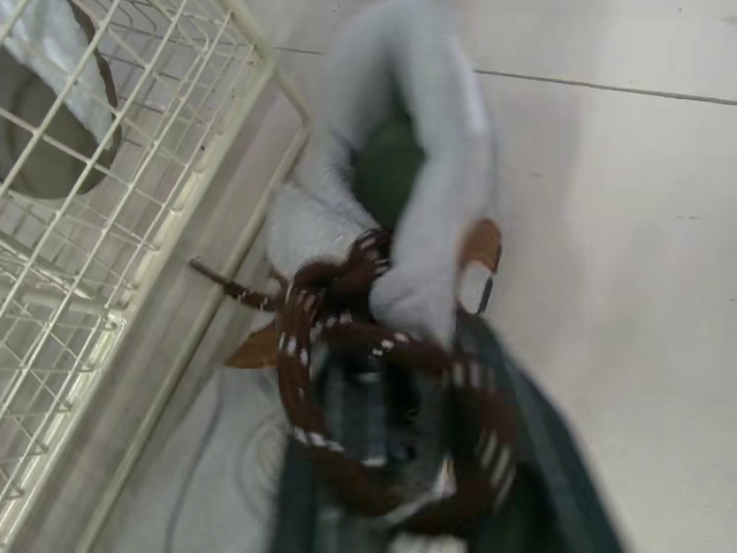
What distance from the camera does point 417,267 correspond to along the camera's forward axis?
8.1cm

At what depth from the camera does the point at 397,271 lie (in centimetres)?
7.7

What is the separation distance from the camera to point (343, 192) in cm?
10.1

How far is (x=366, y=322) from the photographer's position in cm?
7.4

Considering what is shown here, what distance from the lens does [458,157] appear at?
82 mm

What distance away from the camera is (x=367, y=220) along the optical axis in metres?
0.096

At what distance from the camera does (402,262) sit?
7.9cm

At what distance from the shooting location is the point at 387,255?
3.25 inches

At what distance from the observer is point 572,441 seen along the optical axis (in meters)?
0.076
